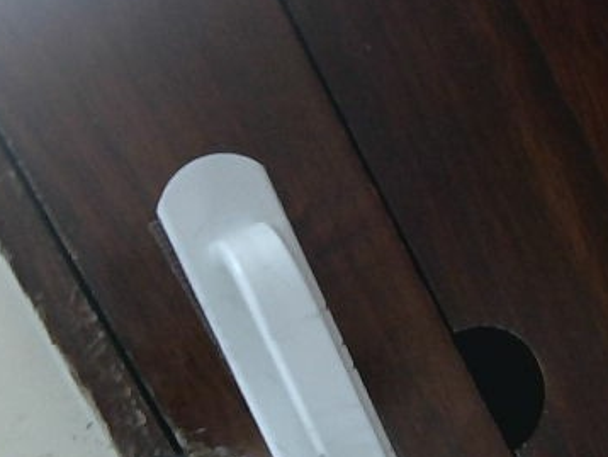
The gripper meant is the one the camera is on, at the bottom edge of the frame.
Am I, at my fingertips, closer than 1.7 centimeters to the handle?
a) No
b) Yes
a

